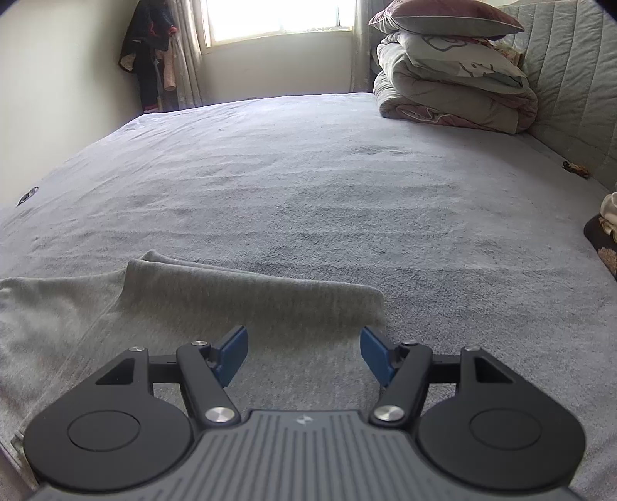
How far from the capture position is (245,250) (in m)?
0.301

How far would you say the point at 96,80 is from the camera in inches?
59.17

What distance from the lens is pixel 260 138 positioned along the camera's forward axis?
662 millimetres

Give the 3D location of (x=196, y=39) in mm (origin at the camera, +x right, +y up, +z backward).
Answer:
(-972, 1999, -1869)

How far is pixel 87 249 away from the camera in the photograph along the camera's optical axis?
33.4 centimetres

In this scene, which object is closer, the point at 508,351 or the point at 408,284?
the point at 508,351

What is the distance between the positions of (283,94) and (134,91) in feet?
4.683

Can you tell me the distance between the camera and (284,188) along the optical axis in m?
0.415

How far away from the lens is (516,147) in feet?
1.871

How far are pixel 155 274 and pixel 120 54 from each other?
2.751 metres

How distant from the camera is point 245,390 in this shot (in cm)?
17.1

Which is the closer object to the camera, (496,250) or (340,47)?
(496,250)

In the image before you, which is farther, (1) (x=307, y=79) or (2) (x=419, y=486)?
(1) (x=307, y=79)

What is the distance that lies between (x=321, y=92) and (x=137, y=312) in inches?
99.81

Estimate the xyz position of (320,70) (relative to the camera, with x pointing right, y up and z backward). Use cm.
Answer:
(13.4, 166.0, -209.7)

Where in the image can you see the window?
(278, 17)

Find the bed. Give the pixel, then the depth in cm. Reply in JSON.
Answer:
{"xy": [308, 173], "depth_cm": 45.1}

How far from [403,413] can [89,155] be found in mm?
1379

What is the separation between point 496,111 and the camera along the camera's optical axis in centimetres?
66.3
